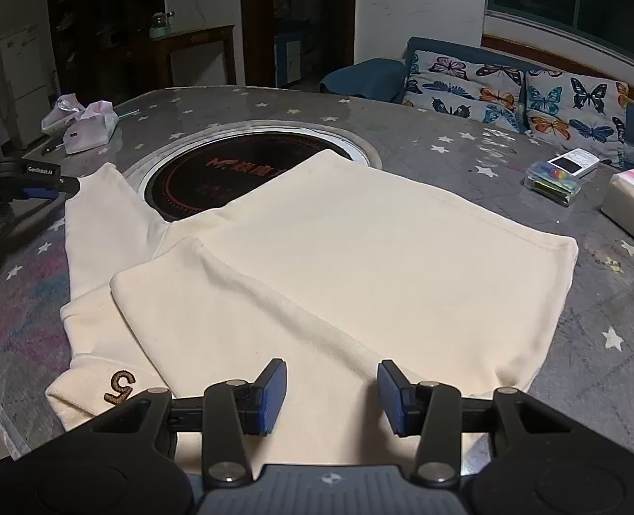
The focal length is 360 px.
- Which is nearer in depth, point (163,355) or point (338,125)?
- Point (163,355)
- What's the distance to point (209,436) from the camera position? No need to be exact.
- About 7 centimeters
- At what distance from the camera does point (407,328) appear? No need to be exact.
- About 20 centimeters
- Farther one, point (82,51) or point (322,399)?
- Point (82,51)
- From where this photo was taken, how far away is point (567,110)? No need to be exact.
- About 138 centimeters
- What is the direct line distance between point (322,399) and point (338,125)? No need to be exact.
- About 42 centimeters
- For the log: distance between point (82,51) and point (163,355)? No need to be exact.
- About 453 centimeters
